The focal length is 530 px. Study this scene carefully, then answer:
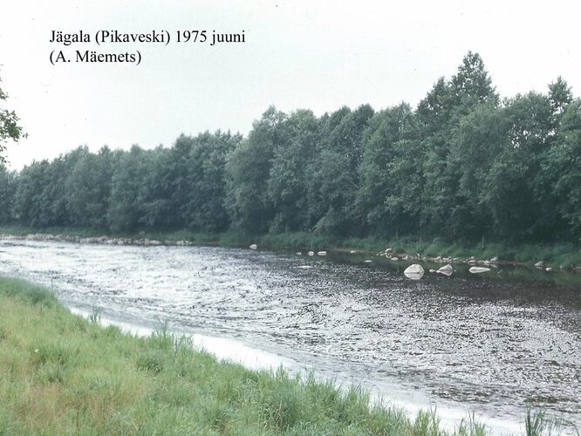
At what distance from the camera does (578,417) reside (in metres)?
9.52

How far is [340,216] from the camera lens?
2325 inches

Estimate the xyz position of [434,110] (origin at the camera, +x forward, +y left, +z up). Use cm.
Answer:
(5425, -1482, 1106)

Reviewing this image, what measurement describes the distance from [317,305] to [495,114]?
25.4 metres

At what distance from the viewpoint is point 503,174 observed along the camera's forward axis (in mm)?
38406

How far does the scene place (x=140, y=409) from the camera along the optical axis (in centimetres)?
696

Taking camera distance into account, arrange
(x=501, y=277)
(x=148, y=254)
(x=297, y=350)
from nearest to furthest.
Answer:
(x=297, y=350) < (x=501, y=277) < (x=148, y=254)

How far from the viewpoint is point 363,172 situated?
187 feet

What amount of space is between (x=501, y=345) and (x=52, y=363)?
11.7 metres

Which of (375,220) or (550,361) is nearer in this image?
(550,361)

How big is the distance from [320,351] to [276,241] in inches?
1993

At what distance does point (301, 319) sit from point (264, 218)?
53253 mm

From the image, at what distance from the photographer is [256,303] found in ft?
74.7

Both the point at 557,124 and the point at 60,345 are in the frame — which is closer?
the point at 60,345

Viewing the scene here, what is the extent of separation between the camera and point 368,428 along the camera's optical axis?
310 inches

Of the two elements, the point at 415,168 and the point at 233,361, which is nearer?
the point at 233,361

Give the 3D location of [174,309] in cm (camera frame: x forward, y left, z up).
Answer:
(2134, 467, -368)

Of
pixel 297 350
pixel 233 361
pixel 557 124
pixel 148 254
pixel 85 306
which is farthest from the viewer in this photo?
pixel 148 254

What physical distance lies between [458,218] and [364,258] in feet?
28.5

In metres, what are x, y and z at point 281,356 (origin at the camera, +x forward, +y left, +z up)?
(14.08, 0.24, -3.68)

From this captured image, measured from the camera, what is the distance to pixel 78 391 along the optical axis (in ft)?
25.0

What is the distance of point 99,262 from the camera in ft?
134

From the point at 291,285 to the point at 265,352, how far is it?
13435 mm
